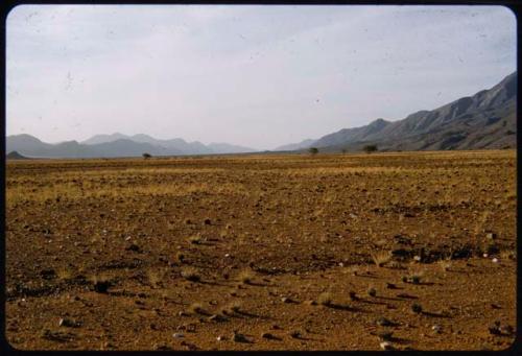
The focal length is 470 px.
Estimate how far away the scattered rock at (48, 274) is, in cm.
719.3
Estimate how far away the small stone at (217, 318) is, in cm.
552.3
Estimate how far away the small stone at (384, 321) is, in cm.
531.8
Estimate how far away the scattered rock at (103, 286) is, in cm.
652.3
